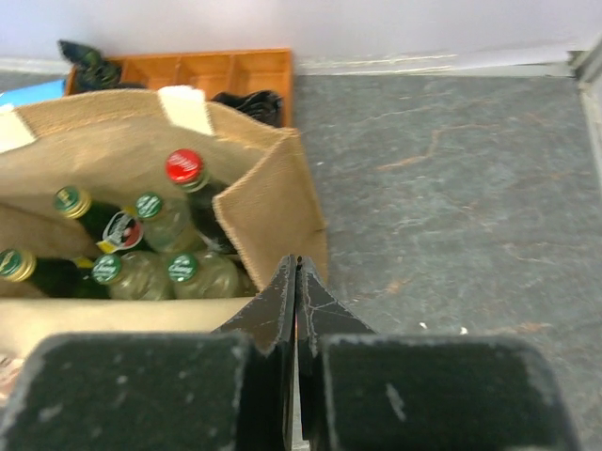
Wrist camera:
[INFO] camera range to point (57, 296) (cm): 34
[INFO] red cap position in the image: (184, 165)
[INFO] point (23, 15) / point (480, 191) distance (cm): 71
